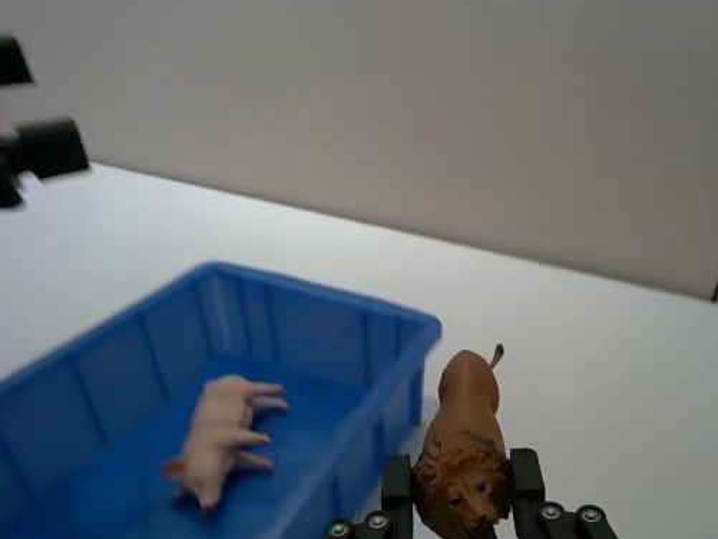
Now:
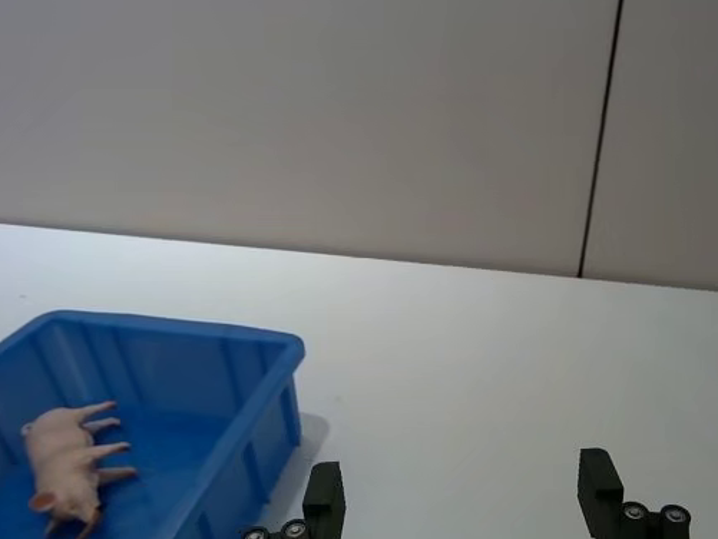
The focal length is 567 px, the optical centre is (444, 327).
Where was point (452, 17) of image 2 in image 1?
[624, 18]
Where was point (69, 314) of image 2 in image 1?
[227, 266]
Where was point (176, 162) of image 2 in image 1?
[327, 138]
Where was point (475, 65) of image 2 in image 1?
[640, 69]
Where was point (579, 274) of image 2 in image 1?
[714, 298]
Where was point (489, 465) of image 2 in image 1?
[606, 478]
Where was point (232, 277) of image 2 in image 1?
[364, 254]
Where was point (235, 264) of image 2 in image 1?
[368, 242]
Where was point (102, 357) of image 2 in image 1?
[249, 312]
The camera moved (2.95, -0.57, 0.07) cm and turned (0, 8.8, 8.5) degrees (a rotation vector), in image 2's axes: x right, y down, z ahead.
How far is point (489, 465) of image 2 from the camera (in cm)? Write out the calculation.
In image 1: (606, 478)
Lens distortion: small
With the camera's turn undone = (606, 478) rotated by (0, -8.8, -8.5) degrees = (535, 454)
Parallax in x = 535 − 489 = 46 px
Pixels from centre = 535 − 444 = 91 px
Depth = (focal length × move right − pixels from centre × move ahead) / parallax = (567 × 2.95 − 91 × 0.07) / 46 = (1672.65 − 6.37) / 46 = 1666.28 / 46 = 36.2 cm
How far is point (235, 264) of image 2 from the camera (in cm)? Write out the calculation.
In image 1: (368, 242)
Lens distortion: small
With the camera's turn undone = (368, 242) rotated by (0, -8.8, -8.5) degrees = (265, 258)
Parallax in x = 265 − 235 = 30 px
Pixels from centre = 265 − 444 = -179 px
Depth = (focal length × move right − pixels from centre × move ahead) / parallax = (567 × 2.95 − (-179) × 0.07) / 30 = (1672.65 − (-12.53)) / 30 = 1685.18 / 30 = 56.2 cm
